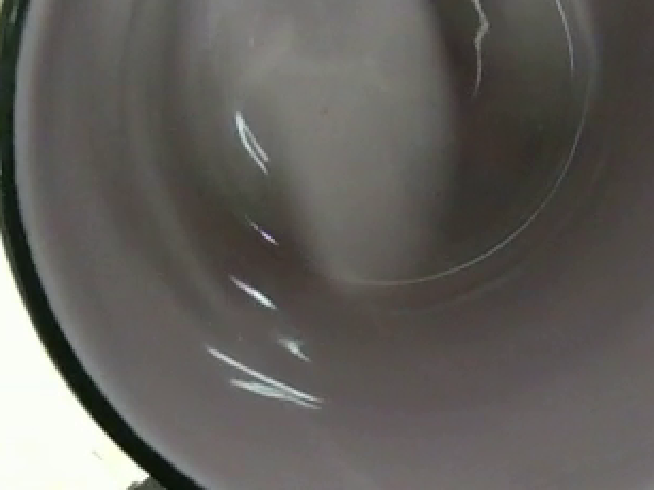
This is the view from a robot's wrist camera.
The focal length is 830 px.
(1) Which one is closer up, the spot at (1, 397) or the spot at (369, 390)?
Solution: the spot at (369, 390)
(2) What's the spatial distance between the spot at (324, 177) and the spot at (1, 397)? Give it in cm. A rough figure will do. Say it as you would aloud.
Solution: nine centimetres
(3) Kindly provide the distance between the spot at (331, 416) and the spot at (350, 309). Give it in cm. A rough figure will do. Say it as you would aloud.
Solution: three centimetres
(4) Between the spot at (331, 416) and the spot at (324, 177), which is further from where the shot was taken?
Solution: the spot at (324, 177)
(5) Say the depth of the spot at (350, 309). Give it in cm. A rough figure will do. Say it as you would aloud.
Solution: thirteen centimetres
